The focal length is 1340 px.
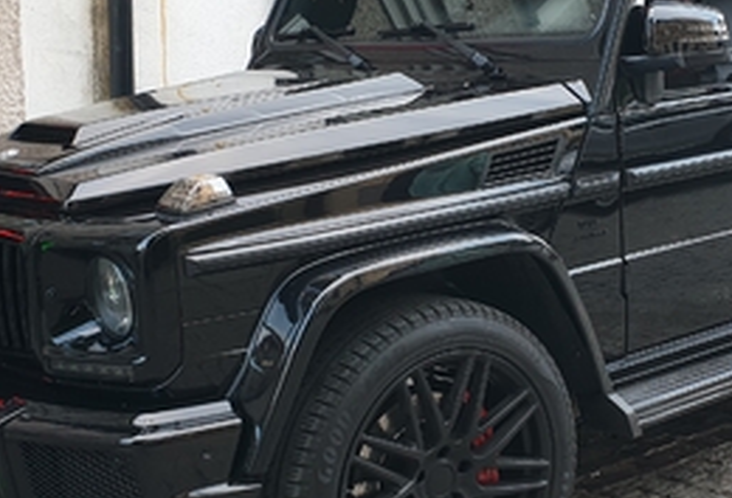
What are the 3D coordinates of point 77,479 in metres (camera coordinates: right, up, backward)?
(-0.62, -0.50, -2.97)

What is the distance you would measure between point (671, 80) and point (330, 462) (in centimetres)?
147

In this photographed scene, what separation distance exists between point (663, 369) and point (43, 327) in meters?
1.75

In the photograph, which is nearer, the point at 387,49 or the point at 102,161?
the point at 102,161

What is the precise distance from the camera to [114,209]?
299 centimetres

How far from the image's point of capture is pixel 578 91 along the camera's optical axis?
3533 mm

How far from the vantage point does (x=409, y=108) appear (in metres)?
3.39

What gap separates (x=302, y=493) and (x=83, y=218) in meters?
0.78

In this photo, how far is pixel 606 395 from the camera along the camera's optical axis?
3584 millimetres

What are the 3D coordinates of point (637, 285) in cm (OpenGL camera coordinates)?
(76, -10, -370)

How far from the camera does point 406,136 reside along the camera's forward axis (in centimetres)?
324

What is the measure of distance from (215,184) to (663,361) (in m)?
1.53

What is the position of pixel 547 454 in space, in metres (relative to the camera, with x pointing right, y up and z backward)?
(0.47, -0.53, -3.43)

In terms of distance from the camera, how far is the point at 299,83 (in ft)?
12.7

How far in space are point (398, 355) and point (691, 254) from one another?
115 centimetres

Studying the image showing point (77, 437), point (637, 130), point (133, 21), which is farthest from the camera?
point (133, 21)

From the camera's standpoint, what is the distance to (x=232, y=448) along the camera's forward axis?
291cm

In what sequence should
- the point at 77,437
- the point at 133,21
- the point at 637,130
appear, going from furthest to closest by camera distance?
1. the point at 133,21
2. the point at 637,130
3. the point at 77,437

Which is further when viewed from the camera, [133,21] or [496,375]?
[133,21]

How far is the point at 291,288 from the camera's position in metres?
3.02

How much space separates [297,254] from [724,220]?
1.50 m

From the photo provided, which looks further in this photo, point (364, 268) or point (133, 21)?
point (133, 21)

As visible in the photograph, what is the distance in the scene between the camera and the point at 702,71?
375 cm
